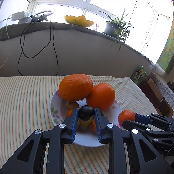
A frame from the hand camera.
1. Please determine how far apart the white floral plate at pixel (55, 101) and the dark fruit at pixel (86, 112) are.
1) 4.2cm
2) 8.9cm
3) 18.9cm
2)
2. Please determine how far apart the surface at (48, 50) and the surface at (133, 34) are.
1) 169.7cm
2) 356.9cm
1)
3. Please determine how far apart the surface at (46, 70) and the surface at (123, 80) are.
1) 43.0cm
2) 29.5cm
1)
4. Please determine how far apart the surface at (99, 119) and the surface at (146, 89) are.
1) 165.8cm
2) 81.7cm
2)
